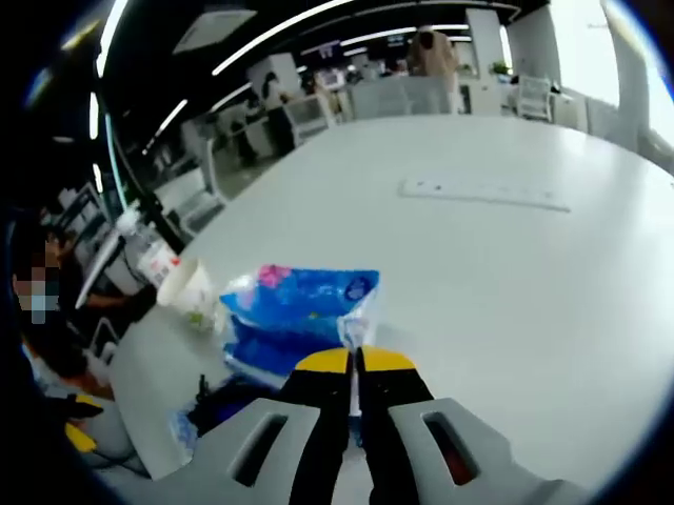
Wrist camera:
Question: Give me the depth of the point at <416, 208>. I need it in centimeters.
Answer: Around 30.0 centimeters.

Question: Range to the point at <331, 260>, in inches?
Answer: Around 10.7 inches.

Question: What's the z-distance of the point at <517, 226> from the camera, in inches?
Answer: Around 8.8 inches.

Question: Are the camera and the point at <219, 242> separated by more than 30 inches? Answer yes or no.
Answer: No.

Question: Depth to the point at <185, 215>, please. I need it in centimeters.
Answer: Around 120.1 centimeters.

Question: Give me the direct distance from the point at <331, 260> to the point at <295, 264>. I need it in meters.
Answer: Around 0.049 meters.

